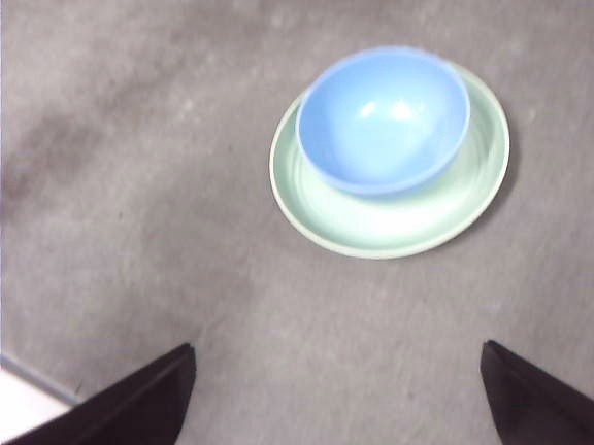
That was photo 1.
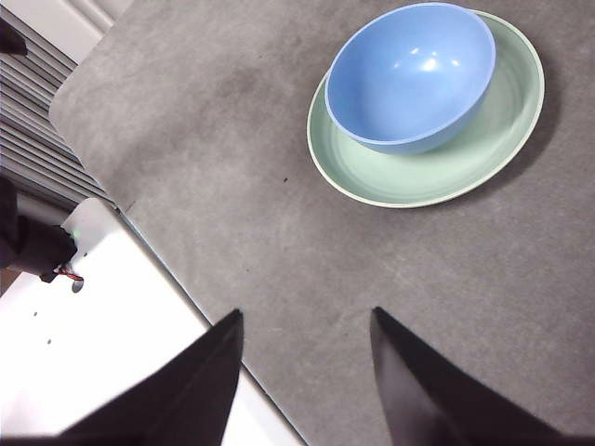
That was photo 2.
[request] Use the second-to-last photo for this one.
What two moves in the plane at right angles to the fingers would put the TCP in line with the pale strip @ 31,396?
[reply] Left: 25.5 centimetres / down: 18.4 centimetres
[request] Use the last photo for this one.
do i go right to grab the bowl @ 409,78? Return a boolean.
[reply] True
